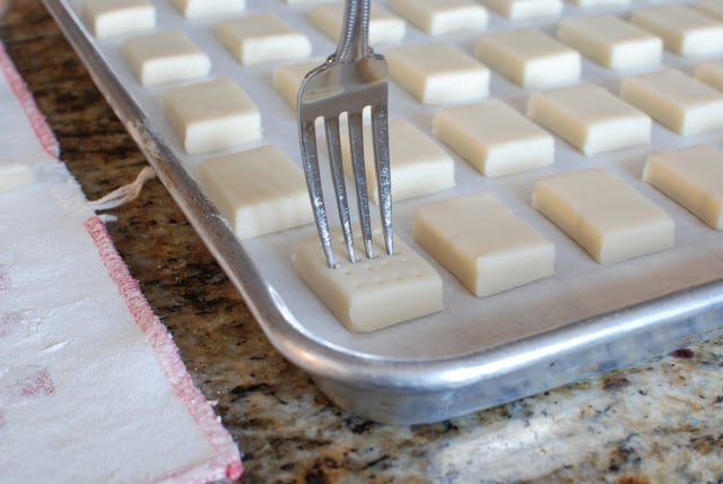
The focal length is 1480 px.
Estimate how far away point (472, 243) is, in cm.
45.4
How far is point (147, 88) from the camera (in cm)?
57.2
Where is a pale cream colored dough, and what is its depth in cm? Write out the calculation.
Pixel: (371, 283)
Edges: (294, 266), (442, 299)
Span in the image = √((442 − 294)² + (299 − 266)²) = 152 px
True span ≈ 4.4 cm
Distance from the camera = focal length × true span / span in the image = 1480 × 4.4 / 152 = 42.8 cm
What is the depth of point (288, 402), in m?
0.425
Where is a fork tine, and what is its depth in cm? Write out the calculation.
Pixel: (383, 172)
Edges: (379, 105), (390, 255)
Span in the image = √((390 − 379)² + (255 − 105)²) = 150 px
True span ≈ 4.4 cm
Distance from the camera = focal length × true span / span in the image = 1480 × 4.4 / 150 = 43.4 cm
